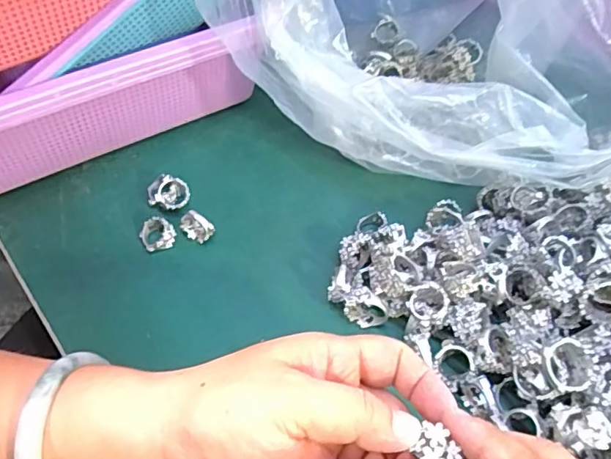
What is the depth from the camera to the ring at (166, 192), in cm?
38.2
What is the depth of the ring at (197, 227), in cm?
36.4
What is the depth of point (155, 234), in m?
0.357
